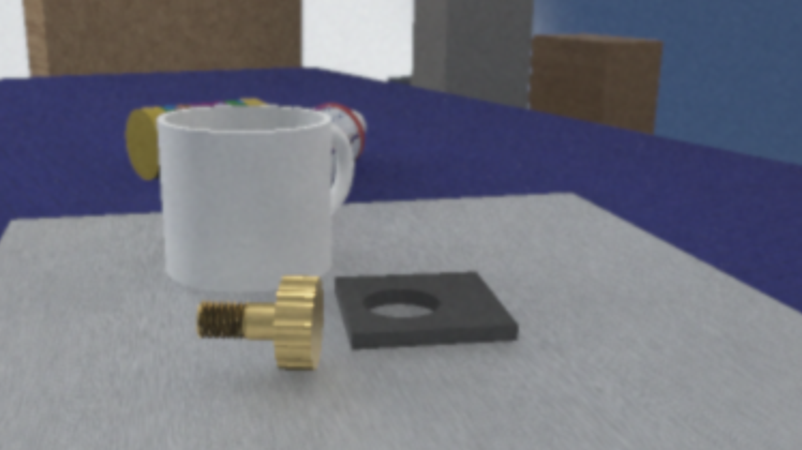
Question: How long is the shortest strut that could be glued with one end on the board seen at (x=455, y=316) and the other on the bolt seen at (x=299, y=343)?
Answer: 1.2 centimeters

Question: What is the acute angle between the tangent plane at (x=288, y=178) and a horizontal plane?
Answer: 90°

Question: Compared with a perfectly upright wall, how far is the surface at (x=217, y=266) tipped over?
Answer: 0°

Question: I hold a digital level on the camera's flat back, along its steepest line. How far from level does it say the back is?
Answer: 74°

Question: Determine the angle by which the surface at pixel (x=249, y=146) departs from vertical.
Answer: 0°

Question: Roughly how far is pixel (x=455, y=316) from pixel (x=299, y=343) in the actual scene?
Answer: 8.6 centimeters

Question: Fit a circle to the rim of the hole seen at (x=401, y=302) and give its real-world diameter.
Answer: 3.7 centimeters

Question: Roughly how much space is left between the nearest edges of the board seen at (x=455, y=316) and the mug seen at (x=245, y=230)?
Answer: 2.0 centimeters

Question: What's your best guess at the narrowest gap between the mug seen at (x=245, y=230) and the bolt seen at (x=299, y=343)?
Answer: 7.1 centimeters

